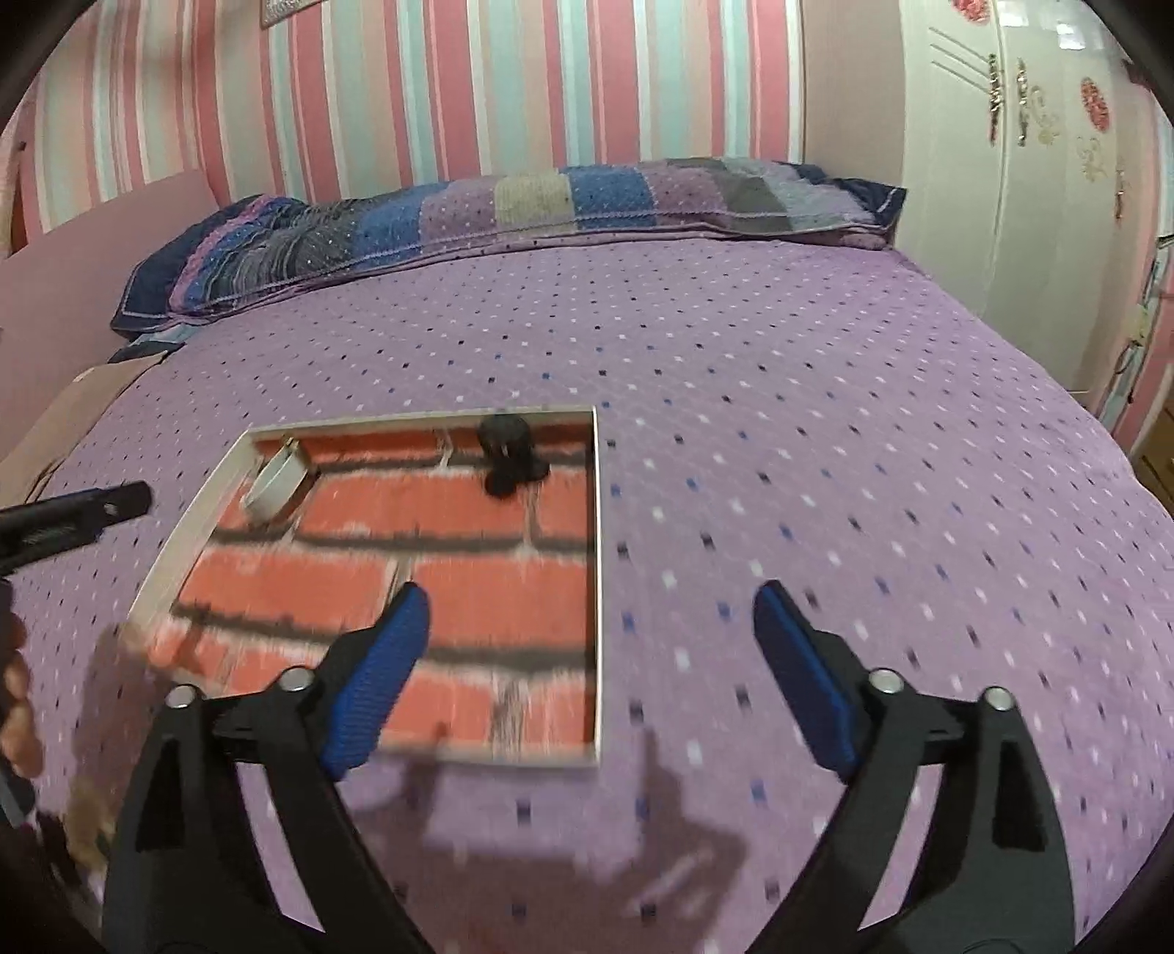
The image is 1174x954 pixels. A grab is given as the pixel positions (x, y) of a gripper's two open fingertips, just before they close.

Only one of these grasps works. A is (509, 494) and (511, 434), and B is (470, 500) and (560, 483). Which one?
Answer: A

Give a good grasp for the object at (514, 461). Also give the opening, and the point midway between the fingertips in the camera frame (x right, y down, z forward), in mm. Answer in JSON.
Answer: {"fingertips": [[472, 470], [549, 453]], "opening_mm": 56, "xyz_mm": [-53, -4, 318]}

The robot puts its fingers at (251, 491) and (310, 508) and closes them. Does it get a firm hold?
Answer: Yes

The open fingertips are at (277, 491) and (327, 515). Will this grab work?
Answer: No

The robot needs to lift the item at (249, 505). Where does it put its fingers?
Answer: [[241, 511], [328, 470]]

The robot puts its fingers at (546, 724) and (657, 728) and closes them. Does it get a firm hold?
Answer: Yes

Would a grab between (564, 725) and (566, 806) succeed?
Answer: Yes

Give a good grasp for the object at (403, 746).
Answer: [[522, 795], [539, 734]]

